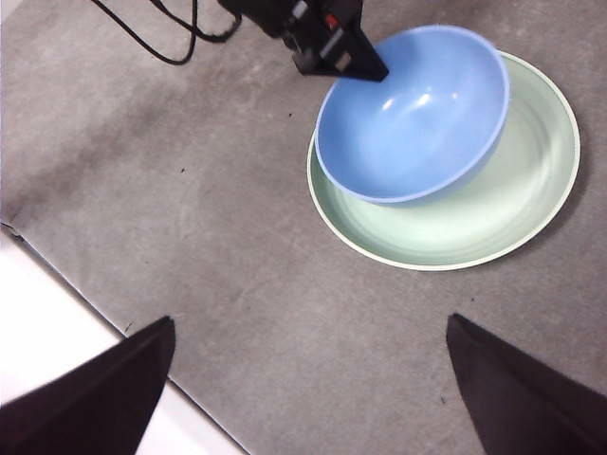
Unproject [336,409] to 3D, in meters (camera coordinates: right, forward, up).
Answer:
(0.018, 0.301, -0.129)

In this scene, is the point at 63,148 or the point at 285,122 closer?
the point at 285,122

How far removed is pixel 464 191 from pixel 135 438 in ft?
0.95

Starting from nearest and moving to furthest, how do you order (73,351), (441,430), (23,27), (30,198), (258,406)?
(441,430) → (258,406) → (73,351) → (30,198) → (23,27)

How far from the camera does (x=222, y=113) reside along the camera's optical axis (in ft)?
1.46

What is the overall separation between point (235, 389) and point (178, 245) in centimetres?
14.2

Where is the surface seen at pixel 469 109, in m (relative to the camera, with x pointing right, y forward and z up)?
(0.120, 0.326, 0.089)

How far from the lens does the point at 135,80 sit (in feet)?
1.67

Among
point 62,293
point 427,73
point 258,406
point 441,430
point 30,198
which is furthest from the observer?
point 30,198

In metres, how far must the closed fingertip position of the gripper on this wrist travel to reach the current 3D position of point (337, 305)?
0.21

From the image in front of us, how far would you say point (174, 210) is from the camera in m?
0.41

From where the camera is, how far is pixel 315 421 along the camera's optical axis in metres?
0.30

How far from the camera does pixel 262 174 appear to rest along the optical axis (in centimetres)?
40.0

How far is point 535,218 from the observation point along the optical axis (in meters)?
0.29

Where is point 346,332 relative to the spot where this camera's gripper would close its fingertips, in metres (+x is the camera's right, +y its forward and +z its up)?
(0.026, 0.196, -0.050)

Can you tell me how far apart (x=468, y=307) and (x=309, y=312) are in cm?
11.7

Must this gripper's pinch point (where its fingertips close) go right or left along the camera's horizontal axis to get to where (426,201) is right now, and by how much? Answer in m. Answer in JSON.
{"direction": "right", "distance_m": 0.078}

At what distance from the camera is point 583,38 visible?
0.36 m

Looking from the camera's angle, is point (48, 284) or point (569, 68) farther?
point (48, 284)

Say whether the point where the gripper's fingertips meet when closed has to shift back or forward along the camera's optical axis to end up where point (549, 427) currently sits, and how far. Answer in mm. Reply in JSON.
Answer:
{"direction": "back", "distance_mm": 45}

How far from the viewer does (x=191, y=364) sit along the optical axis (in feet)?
1.14

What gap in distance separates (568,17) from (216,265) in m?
0.38

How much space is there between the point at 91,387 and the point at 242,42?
46.2 cm

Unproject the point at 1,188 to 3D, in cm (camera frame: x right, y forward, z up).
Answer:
(-36.5, 50.6, 4.5)

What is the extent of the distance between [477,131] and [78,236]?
389 mm

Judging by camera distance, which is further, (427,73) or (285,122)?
(285,122)

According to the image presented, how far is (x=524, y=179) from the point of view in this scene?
0.32 m
